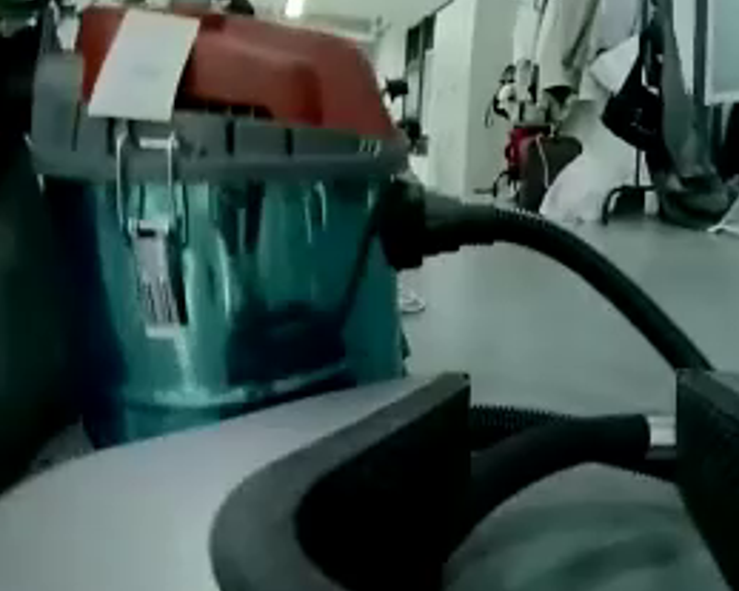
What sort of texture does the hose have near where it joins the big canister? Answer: Ridged, with raised rings
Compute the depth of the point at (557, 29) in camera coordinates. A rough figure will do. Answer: 6 ft
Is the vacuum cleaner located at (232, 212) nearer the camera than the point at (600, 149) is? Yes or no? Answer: Yes
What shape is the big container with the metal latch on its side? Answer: It is a rounded, upright drum shape, like a bucket.
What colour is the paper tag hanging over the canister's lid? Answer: White
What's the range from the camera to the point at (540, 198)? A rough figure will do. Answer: 6 ft
